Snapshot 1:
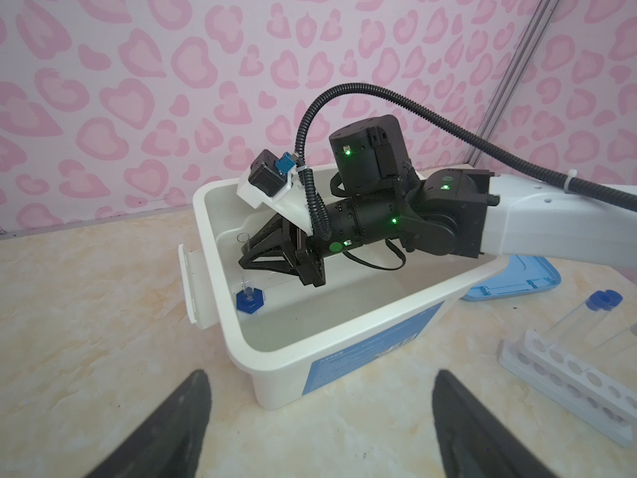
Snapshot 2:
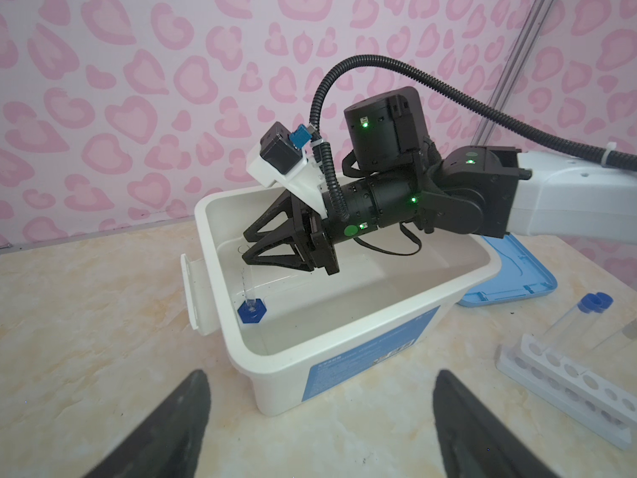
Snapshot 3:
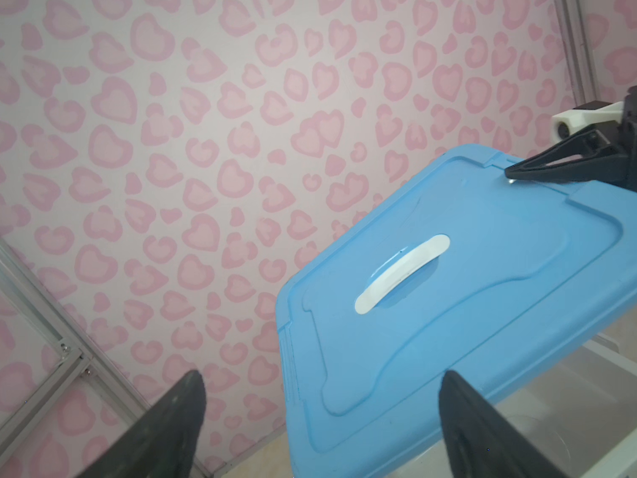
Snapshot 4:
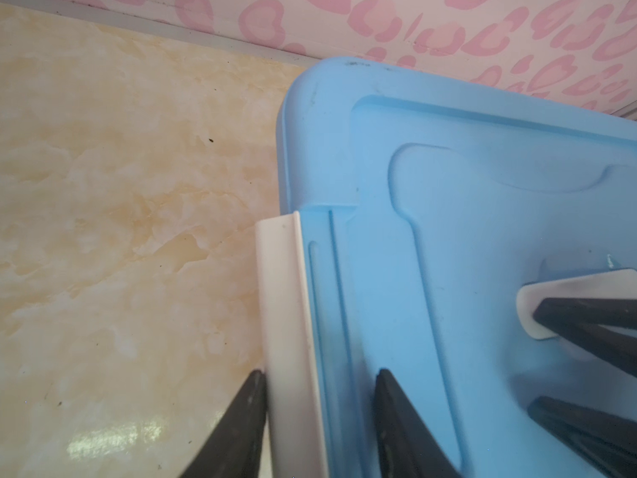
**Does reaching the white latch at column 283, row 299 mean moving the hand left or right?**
Confirmed: left.

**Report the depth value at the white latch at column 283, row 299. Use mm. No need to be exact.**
I'd say 95 mm.

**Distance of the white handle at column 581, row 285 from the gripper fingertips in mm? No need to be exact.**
approx 150 mm

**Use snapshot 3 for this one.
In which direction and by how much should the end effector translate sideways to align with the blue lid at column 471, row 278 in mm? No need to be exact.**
It's 129 mm to the right.

